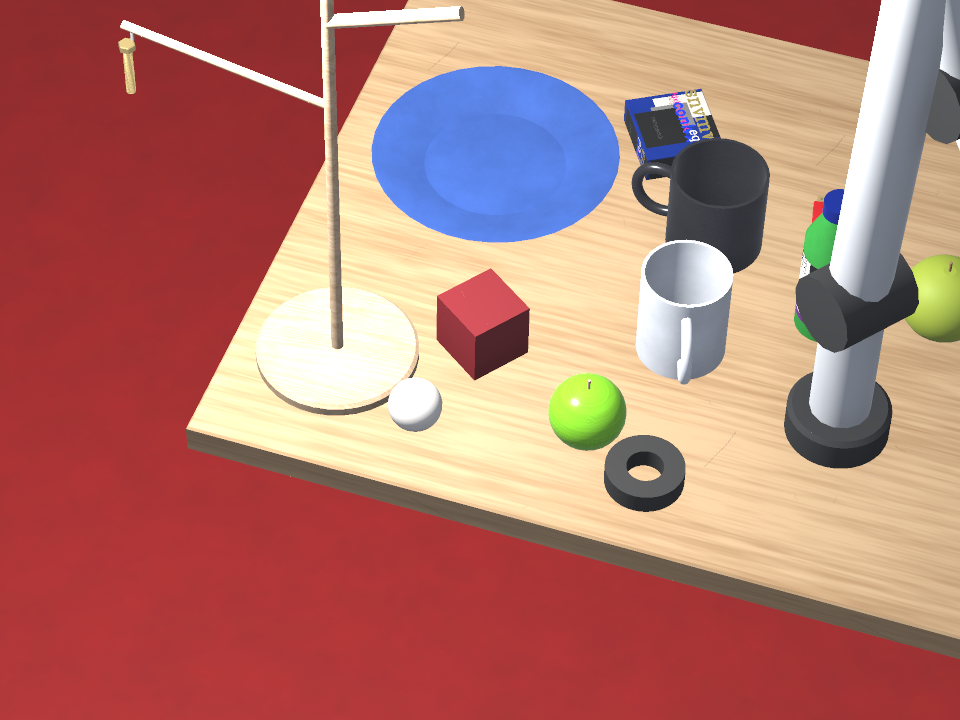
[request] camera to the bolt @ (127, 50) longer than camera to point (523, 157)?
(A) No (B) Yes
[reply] (A) No
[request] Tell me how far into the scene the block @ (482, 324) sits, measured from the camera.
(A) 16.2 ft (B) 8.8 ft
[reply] (B) 8.8 ft
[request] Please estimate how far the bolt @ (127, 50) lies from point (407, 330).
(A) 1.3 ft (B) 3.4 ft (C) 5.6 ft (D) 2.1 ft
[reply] (A) 1.3 ft
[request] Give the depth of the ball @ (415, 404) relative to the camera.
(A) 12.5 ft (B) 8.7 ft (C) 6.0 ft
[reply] (B) 8.7 ft
